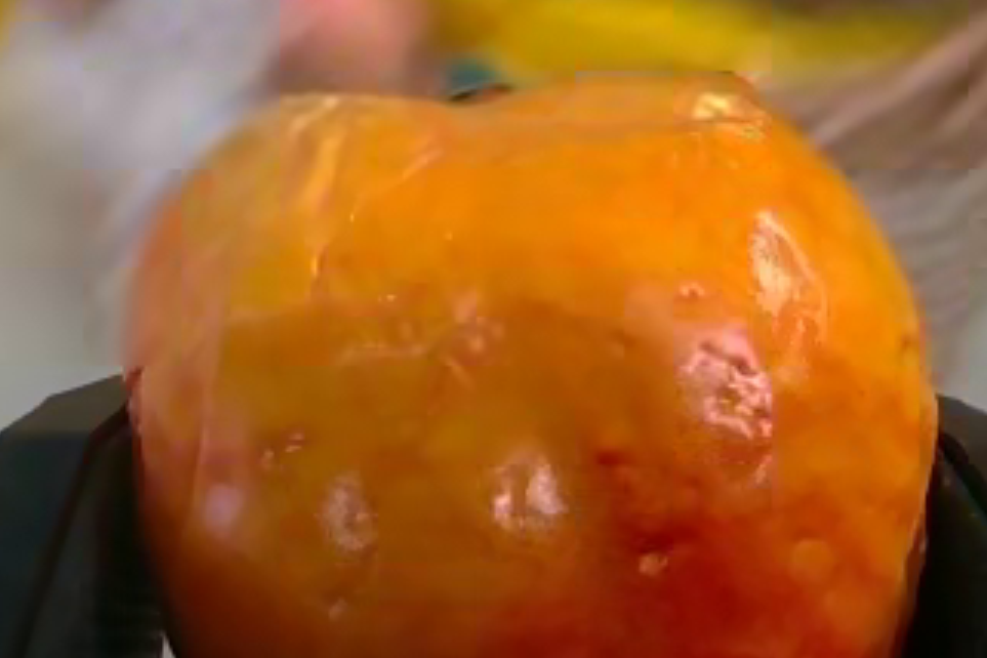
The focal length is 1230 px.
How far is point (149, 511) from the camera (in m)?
0.077
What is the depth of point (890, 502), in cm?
7.0
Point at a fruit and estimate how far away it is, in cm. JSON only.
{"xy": [533, 392], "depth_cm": 6.6}
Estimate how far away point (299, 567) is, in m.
0.068
